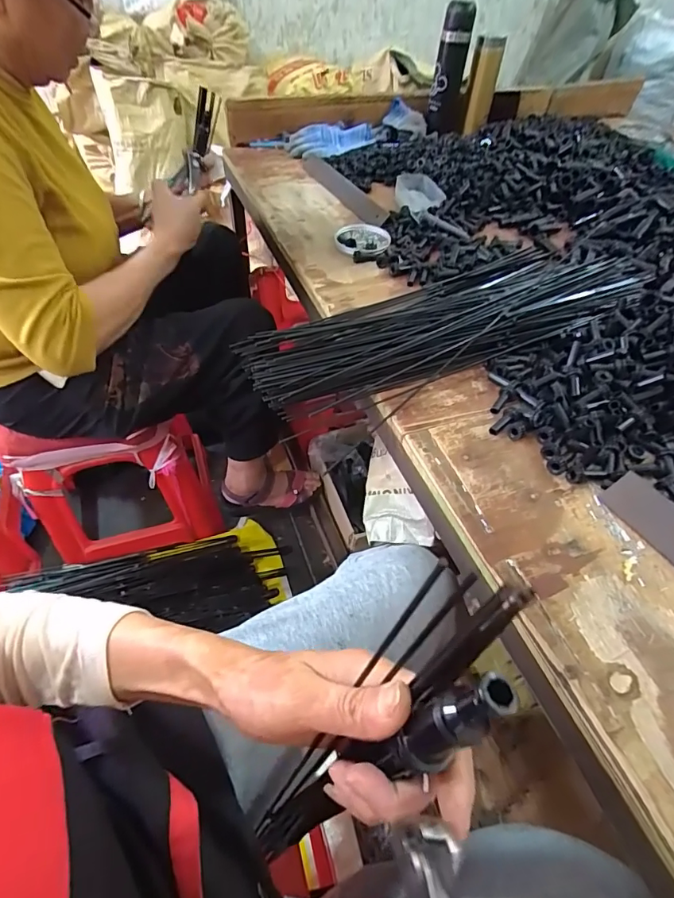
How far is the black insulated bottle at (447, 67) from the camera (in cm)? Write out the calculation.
Edge pixels: (462, 0), (439, 134)
True size ≈ 30.4 cm
Size in pixels = √((462 - 439)² + (134 - 0)²) = 136 px
Focal length ≈ 460 px
Depth = focal length × true size / size in pixels = 460 × 30.4 / 136 = 102.8 cm
